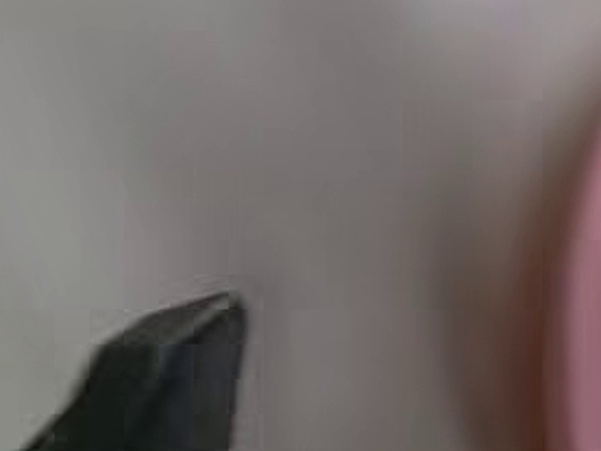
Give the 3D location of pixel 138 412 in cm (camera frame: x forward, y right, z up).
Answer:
(7.0, -1.3, -1.5)

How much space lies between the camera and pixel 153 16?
0.153 m

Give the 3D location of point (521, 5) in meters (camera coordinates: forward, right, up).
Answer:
(0.184, 0.048, 0.047)

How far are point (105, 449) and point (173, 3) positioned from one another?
10.5 centimetres

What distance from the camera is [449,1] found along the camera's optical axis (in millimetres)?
178

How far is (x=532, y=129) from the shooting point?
171 mm

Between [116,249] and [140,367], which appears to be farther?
[116,249]

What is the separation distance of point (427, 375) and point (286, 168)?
43mm

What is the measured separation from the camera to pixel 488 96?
17.1 centimetres

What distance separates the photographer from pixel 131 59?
148mm

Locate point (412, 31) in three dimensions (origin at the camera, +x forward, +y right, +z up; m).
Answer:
(0.171, 0.022, 0.038)

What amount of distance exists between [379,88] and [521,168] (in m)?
0.032

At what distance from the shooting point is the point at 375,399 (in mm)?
136

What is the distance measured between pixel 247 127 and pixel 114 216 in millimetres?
29

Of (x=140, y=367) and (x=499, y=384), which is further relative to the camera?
(x=499, y=384)

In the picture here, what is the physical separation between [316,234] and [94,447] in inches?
3.25

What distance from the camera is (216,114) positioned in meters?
0.149

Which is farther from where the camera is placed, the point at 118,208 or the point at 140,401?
the point at 118,208

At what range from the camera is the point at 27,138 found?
137 millimetres

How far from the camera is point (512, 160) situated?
0.166 metres
